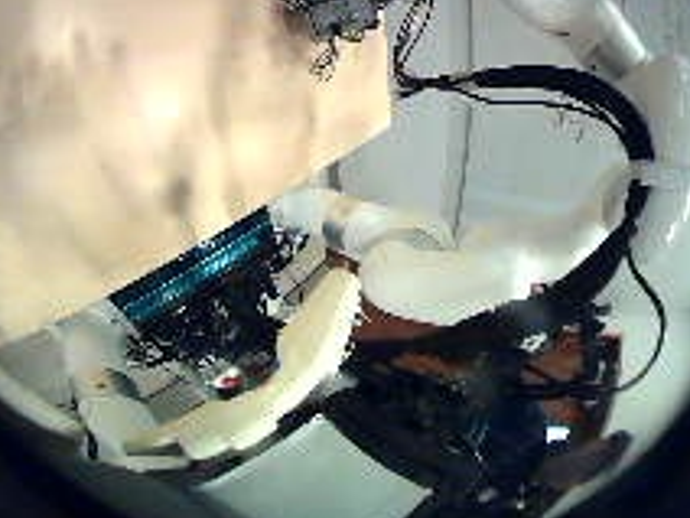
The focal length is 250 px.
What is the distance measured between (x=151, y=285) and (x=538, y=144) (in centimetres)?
128.4

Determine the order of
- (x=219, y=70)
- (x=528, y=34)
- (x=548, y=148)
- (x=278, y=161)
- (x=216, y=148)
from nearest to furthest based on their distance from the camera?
(x=219, y=70) → (x=216, y=148) → (x=278, y=161) → (x=528, y=34) → (x=548, y=148)

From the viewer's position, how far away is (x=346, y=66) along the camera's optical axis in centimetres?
39.0

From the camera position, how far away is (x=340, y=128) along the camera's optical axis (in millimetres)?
465

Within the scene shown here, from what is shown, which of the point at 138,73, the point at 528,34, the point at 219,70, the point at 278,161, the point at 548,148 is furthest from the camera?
the point at 548,148

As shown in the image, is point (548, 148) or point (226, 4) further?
point (548, 148)

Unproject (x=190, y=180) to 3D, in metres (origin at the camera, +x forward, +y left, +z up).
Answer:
(0.282, 0.201, 0.081)

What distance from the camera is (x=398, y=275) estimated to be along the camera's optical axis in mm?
312

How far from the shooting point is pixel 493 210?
113.9cm

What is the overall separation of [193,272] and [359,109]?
0.48m

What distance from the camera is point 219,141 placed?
0.929 ft

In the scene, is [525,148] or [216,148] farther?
[525,148]

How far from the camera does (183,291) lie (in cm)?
43.2

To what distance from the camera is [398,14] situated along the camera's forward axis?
25.18 inches

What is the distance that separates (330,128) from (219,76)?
25.5cm

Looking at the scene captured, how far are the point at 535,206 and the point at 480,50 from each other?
755 millimetres

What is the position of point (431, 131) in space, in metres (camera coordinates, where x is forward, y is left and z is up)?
(1.036, -0.426, 0.562)

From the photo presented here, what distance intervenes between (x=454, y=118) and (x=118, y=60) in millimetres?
1169

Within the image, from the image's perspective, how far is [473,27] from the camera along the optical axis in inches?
22.58

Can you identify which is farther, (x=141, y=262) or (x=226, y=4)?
(x=141, y=262)

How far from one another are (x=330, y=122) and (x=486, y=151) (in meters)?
0.87

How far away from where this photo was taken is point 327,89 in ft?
1.25

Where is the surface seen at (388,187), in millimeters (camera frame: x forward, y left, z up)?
(1413, -259, 399)
